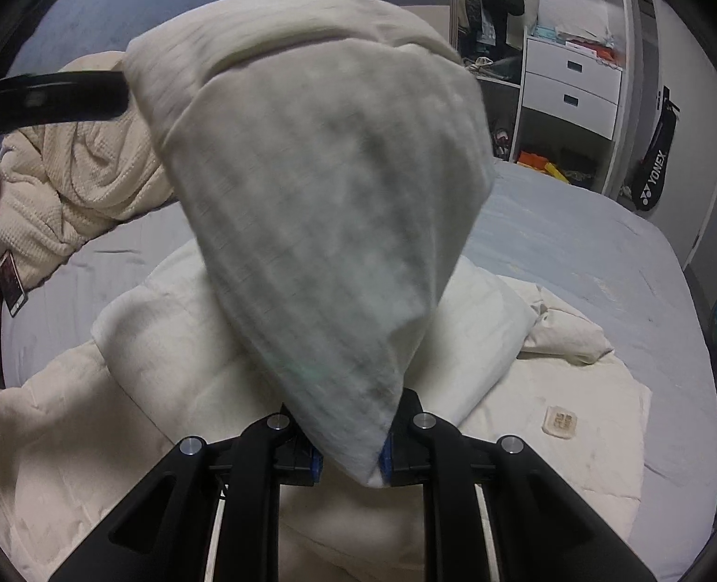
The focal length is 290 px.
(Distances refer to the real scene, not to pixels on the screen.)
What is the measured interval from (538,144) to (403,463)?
1.87m

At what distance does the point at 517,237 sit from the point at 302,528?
47.5 centimetres

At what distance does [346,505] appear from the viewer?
0.13 metres

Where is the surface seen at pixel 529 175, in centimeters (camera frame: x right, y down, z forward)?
(46.9, -31.8, 64.8)

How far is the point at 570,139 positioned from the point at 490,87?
1.938 ft

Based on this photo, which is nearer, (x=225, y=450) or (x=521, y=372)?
(x=225, y=450)

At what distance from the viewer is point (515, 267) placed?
1.185 ft

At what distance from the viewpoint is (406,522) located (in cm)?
11.6

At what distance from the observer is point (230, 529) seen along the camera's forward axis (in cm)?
3.9

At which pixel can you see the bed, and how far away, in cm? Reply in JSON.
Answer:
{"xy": [587, 253], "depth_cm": 38.9}

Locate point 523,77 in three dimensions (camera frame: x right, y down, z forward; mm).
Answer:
(751, -972, 877)

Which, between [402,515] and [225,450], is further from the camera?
[402,515]

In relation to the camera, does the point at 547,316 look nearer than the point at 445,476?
No

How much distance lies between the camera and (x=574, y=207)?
1.709 ft

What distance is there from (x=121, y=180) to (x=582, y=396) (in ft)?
2.67

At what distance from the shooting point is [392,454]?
0.07m

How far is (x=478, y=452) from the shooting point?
0.220ft

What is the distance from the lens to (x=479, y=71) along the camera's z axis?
1.02m
